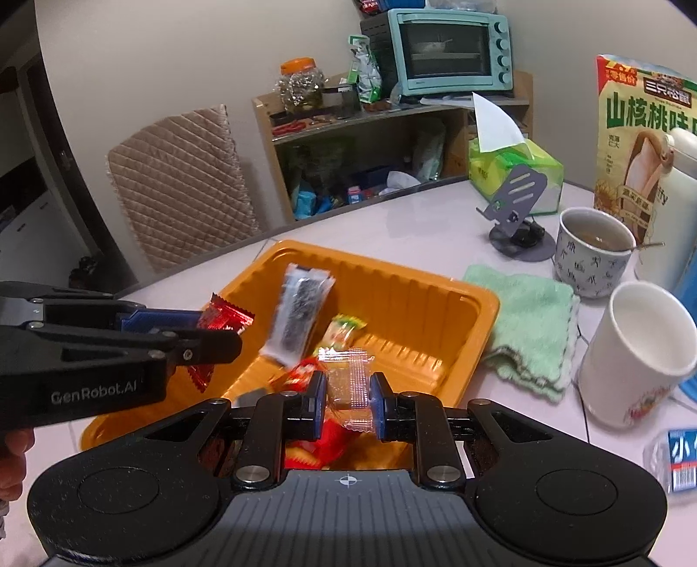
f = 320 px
- Is the separation between the point at (205, 99) and the camera under 150 cm?
a: No
b: Yes
- b
- Is the separation between the point at (135, 168) and the camera under 38 cm?
a: Yes
b: No
- b
- Is the separation between the small yellow-green candy at (344, 329) and the camera under 10 cm?
a: No
b: Yes
- a
- Is the separation between the phone stand at (519, 210) and the camera under 40 cm?
a: Yes
b: No
- a
